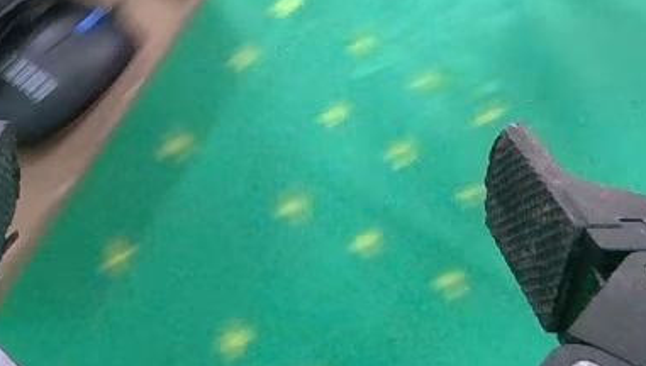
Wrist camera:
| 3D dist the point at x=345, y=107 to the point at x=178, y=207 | 12 centimetres |
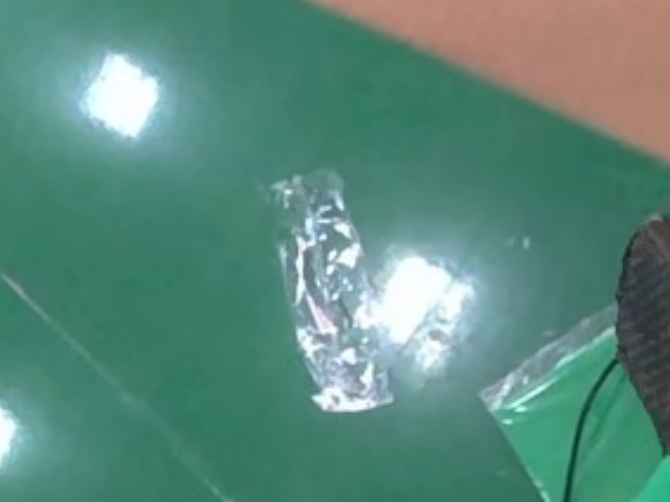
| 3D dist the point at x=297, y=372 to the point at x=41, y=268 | 17 centimetres |
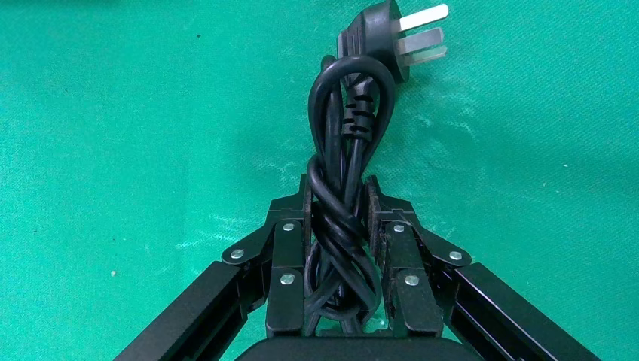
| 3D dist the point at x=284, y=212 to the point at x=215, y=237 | 8 centimetres |
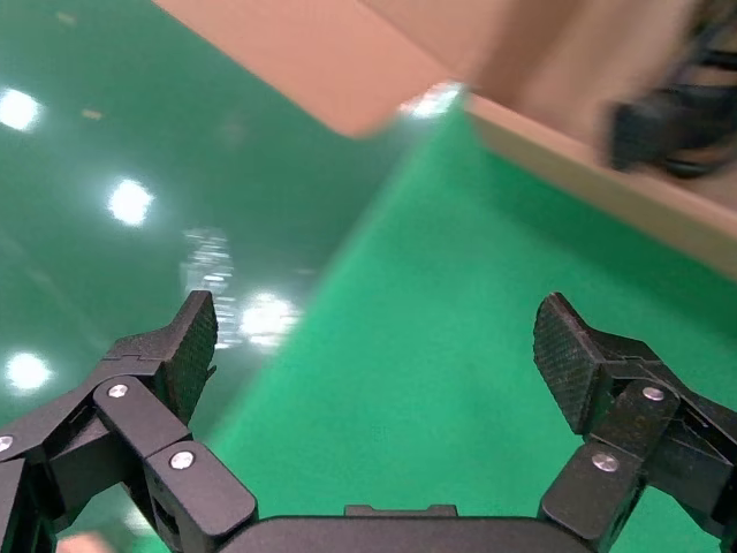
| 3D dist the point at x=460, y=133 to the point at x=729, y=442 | 20 centimetres |
